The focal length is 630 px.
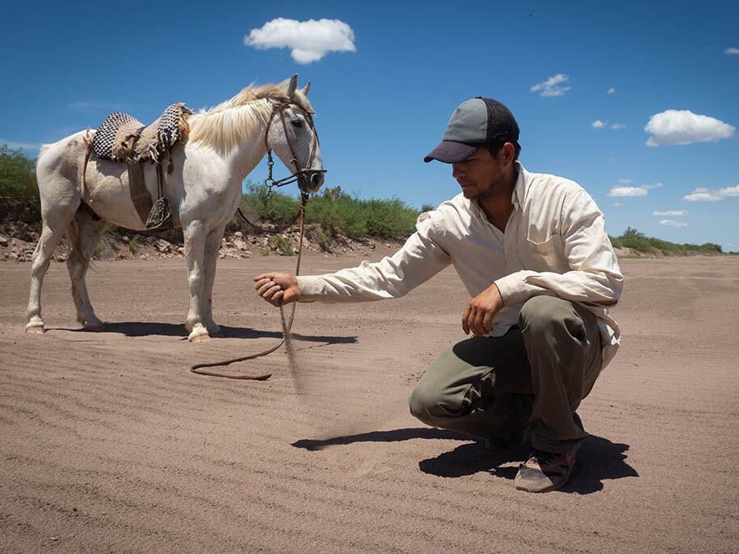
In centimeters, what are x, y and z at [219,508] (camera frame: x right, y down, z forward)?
(-61, 94, 258)

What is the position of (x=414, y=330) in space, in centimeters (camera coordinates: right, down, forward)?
(56, 65, 772)

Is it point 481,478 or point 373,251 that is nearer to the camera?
point 481,478

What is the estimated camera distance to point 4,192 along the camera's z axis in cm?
1690

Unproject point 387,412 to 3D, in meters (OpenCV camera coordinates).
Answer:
(0.12, 0.87, 4.03)

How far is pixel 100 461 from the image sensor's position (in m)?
3.08

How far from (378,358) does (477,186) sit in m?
3.08

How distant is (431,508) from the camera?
101 inches

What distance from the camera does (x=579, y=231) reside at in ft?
9.39

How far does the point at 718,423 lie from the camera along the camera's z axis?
3795mm

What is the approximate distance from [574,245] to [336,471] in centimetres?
153

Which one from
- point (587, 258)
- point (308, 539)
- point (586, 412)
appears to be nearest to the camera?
point (308, 539)

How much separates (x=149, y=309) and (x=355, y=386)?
5595mm

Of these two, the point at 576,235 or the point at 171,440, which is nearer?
the point at 576,235

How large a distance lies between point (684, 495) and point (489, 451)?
0.97 metres

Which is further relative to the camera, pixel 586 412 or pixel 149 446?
pixel 586 412

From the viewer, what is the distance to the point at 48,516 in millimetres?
2492

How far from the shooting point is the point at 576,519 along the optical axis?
2.47m

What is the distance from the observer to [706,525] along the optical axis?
95.6 inches

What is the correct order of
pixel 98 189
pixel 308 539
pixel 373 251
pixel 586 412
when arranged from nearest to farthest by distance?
1. pixel 308 539
2. pixel 586 412
3. pixel 98 189
4. pixel 373 251

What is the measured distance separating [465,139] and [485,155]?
0.40ft

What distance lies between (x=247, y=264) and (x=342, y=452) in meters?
14.5

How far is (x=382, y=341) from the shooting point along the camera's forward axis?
22.3 feet
